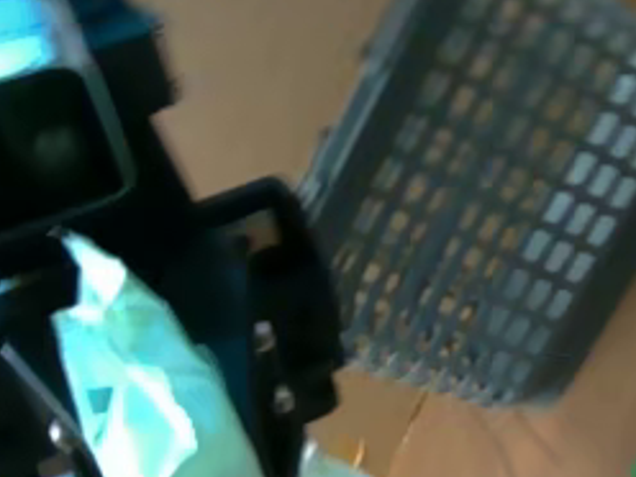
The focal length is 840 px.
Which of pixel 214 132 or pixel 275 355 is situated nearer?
pixel 275 355

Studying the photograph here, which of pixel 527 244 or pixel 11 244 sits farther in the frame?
pixel 527 244

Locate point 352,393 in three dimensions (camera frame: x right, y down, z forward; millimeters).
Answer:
(49, 209, 1123)

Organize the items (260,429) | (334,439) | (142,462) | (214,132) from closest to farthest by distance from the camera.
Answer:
(142,462), (260,429), (214,132), (334,439)

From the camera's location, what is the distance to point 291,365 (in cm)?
23.8

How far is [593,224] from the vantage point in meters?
0.665

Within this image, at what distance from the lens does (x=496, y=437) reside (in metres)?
0.824

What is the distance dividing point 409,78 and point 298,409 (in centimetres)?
42.4

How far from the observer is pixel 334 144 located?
0.657 m

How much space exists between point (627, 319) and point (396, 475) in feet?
1.680

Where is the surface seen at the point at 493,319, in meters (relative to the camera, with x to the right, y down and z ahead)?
(0.148, 0.068, 0.686)

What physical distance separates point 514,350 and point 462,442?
248mm

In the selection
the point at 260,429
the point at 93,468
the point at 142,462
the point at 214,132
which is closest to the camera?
the point at 142,462

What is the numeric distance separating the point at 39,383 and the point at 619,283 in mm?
585

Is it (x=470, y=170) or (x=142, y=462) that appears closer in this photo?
(x=142, y=462)

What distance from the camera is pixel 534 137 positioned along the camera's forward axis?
0.640 meters

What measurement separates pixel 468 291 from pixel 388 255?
7.4cm

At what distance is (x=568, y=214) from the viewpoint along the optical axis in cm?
66.0

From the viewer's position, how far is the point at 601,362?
67.9cm

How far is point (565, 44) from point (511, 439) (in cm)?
38.1

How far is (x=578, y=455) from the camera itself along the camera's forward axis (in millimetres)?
642

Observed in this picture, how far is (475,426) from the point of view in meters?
0.892

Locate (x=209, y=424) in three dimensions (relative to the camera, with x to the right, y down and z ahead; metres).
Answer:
(-0.018, 0.032, 0.145)
